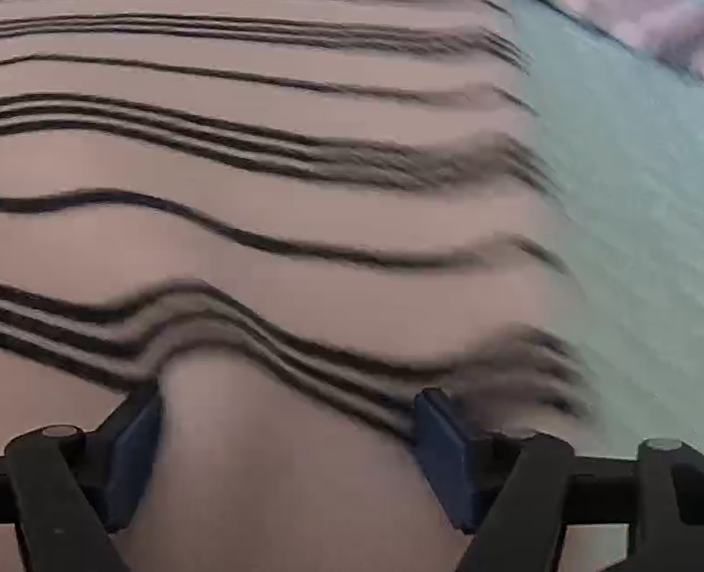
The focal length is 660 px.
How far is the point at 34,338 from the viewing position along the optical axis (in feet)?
0.526

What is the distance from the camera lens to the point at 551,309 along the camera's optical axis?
0.604 ft

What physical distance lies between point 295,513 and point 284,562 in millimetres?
12

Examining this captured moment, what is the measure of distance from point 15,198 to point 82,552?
16.2 centimetres

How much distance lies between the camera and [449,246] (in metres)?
0.195

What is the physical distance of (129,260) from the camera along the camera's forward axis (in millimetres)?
179

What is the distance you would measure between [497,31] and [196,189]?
0.178 meters

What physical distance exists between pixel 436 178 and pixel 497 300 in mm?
53

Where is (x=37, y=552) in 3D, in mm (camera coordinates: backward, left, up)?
(-64, 34, -30)

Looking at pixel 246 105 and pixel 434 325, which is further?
pixel 246 105

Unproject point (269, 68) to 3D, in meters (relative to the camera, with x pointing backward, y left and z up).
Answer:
(-0.260, 0.033, 0.089)

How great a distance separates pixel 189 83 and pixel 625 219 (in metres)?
0.173

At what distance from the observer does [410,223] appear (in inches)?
7.90

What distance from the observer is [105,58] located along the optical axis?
26.1 cm

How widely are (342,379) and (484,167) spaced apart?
0.098 m

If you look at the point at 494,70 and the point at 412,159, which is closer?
the point at 412,159

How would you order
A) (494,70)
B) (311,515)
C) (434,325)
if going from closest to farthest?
(311,515) < (434,325) < (494,70)

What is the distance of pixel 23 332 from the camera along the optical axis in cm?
16.1

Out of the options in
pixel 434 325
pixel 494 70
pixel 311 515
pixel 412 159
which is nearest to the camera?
pixel 311 515

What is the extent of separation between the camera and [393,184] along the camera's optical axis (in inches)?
8.37

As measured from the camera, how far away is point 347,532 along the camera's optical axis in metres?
0.137

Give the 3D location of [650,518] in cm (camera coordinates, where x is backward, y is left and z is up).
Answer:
(-7.2, -3.7, -2.8)
